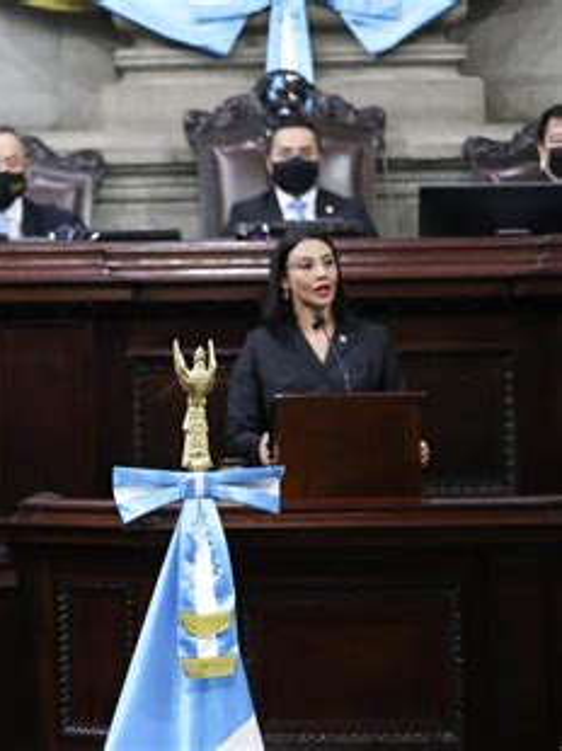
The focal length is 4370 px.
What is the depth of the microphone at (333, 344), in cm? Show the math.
Edges: (326, 307), (341, 391)
True size across the view ≈ 26.0 cm
Size in the image = sqrt((341 - 326)^2 + (391 - 307)^2) = 85 px
Distance from the camera = focal length * true size / size in the image = 4370 * 26.0 / 85 = 1336.7 cm
